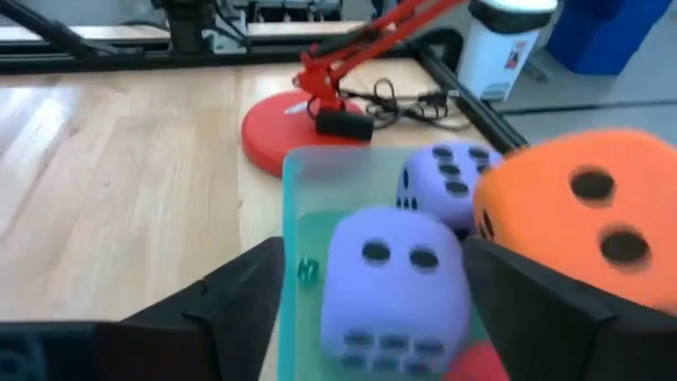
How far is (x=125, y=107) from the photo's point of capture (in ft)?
1.417

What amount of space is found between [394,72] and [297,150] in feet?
1.077

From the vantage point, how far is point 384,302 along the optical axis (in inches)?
6.87

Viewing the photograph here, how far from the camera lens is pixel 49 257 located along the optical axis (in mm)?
273

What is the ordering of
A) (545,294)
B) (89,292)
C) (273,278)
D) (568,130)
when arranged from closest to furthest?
(545,294)
(273,278)
(89,292)
(568,130)

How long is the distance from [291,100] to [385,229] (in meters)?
0.260

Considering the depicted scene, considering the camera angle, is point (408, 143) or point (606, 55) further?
point (606, 55)

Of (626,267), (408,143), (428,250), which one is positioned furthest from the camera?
(408,143)

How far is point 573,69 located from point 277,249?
3.154 meters

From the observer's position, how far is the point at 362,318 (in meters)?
0.176

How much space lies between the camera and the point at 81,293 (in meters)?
0.254

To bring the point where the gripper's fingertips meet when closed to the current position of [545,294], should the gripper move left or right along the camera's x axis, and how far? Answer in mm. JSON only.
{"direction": "right", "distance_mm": 31}

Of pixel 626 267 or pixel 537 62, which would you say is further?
pixel 537 62

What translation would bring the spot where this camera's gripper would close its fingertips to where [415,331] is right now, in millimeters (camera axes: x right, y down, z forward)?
(27, 52, 67)

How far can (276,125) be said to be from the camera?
37.7cm

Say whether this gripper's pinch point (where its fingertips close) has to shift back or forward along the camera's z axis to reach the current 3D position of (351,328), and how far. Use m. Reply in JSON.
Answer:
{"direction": "forward", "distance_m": 0.072}

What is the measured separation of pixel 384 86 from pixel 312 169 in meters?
0.262

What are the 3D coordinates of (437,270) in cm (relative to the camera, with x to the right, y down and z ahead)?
(5.2, 4.2, 18.9)

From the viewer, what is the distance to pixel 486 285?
0.092 metres

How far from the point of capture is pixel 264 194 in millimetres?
339

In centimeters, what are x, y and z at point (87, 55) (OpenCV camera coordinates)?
(-35.6, -19.4, 48.0)

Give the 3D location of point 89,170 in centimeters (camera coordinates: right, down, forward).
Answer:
(-25.5, -2.3, 34.7)

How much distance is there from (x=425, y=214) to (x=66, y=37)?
0.537 m

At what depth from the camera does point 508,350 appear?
8.4cm

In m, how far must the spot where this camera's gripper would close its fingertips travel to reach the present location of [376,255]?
0.086

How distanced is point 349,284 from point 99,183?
0.291m

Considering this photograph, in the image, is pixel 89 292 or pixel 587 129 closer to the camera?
pixel 89 292
